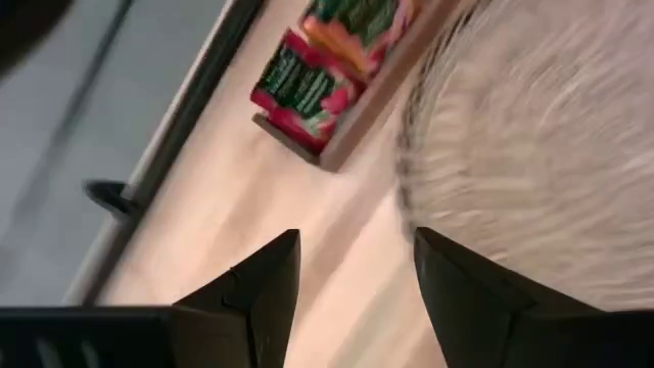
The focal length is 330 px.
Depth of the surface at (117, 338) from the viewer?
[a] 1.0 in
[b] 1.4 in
b
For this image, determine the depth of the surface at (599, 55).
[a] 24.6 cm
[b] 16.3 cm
a
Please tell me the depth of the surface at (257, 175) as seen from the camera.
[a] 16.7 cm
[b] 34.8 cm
b
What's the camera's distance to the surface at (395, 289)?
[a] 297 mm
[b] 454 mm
a
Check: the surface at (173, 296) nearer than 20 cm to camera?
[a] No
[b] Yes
a
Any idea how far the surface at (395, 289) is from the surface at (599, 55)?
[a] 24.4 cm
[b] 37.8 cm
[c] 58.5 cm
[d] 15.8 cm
a
